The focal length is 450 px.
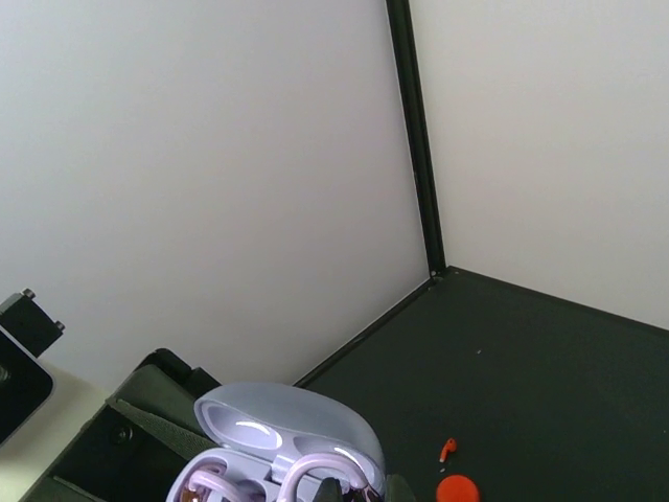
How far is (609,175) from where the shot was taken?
25.98 inches

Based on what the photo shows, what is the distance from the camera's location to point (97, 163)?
1.865 feet

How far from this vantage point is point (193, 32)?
60.6 cm

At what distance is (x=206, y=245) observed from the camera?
0.684 meters

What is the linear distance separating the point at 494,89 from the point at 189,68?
479 millimetres

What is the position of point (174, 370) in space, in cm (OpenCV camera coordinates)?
(-7.2, 5.4, 20.6)

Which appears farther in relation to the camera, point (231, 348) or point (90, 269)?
point (231, 348)

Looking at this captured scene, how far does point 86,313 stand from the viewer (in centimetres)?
59.8

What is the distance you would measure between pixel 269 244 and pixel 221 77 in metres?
0.263

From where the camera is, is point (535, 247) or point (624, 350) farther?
point (535, 247)

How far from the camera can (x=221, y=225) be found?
69.2cm

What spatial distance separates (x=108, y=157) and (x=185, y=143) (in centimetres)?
10.1

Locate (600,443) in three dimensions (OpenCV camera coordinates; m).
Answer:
(0.335, 0.243, 0.550)

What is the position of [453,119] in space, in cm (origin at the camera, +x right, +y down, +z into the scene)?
(22.2, -24.4, 83.5)

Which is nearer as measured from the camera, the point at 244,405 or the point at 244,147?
the point at 244,405

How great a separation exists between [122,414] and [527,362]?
66.3 cm

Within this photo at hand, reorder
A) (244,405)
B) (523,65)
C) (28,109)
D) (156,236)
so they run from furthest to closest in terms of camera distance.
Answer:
(523,65) → (156,236) → (28,109) → (244,405)

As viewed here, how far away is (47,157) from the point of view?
53.4cm

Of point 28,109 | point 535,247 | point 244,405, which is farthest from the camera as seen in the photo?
point 535,247

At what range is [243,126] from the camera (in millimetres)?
680

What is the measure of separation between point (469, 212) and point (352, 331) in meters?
0.339

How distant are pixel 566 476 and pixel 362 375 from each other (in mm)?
337

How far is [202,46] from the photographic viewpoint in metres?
0.616
